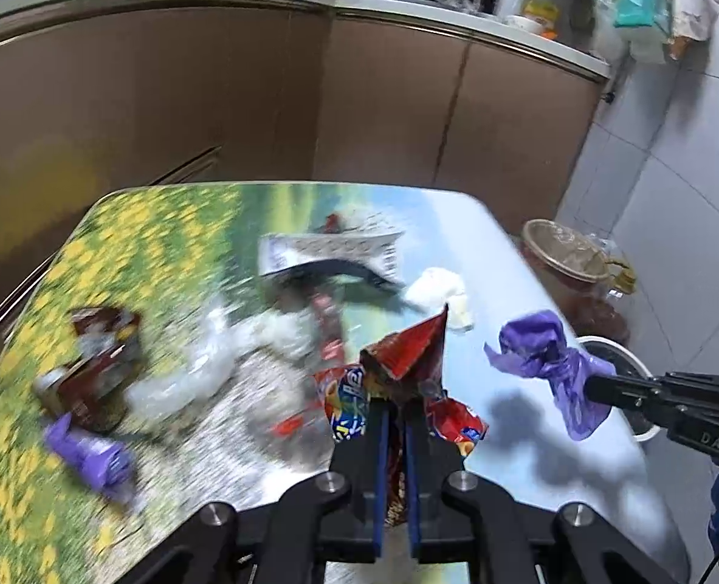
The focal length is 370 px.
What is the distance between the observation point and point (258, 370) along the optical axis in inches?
10.66

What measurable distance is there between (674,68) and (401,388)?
1.173 meters

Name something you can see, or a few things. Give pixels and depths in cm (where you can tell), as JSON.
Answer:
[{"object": "crumpled red snack wrapper", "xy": [402, 366]}, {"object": "crumpled purple plastic glove", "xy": [548, 354], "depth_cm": 20.7}, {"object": "flower-printed counter", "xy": [158, 222], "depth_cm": 40.9}]

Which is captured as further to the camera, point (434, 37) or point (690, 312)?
point (434, 37)

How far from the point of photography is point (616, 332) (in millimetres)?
734

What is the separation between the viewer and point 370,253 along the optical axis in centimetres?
33.7

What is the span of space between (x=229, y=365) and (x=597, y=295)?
0.867 metres

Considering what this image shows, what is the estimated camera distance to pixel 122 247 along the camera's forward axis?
0.367m

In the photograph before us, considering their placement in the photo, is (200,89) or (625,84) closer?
(200,89)

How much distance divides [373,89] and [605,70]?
75.2 centimetres

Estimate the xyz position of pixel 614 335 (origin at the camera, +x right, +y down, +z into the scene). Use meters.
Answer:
(0.597, 0.098, 0.729)

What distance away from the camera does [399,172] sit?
4.141 feet

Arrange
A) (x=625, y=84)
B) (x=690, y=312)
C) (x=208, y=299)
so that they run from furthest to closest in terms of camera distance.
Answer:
(x=625, y=84) → (x=690, y=312) → (x=208, y=299)

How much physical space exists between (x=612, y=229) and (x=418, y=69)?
796mm

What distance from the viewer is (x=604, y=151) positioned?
856mm

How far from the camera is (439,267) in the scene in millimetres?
399

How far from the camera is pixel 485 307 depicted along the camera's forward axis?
1.169 feet

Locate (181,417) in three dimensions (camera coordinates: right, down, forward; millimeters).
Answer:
(-126, 85, 230)
